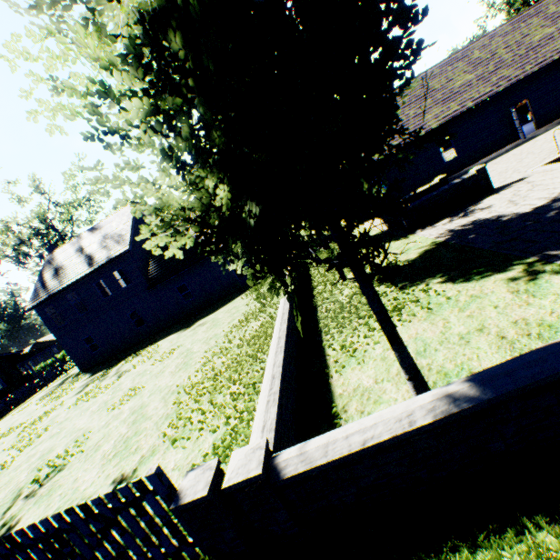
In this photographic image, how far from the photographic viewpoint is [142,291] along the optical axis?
24004 mm

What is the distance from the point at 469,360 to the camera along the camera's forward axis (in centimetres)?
407

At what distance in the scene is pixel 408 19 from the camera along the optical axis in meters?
2.52

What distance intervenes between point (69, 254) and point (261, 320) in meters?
24.9

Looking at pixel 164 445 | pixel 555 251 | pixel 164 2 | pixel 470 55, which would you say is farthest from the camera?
pixel 470 55

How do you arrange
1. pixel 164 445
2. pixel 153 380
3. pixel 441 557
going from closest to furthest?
1. pixel 441 557
2. pixel 164 445
3. pixel 153 380

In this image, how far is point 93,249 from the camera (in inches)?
1007

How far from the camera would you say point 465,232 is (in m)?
8.80

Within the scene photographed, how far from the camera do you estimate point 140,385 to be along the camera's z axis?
38.7 ft

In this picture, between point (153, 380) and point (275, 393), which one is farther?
point (153, 380)

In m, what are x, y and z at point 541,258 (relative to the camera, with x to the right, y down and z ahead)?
(4.91, -0.39, 5.47)

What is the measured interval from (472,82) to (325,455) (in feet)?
88.3

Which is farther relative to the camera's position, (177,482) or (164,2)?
(177,482)

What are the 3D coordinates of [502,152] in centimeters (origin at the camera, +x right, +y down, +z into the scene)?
(1429, -817, 1883)

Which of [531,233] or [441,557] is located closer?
[441,557]

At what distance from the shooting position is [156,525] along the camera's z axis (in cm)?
323

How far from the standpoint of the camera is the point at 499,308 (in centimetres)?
477

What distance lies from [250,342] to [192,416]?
10.7ft

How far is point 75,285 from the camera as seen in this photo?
24262 mm

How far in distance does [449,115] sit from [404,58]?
21.8 metres

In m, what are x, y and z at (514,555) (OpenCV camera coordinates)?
(1.72, 2.04, 2.11)

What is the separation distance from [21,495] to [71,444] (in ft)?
5.81

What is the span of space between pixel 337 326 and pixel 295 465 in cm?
454
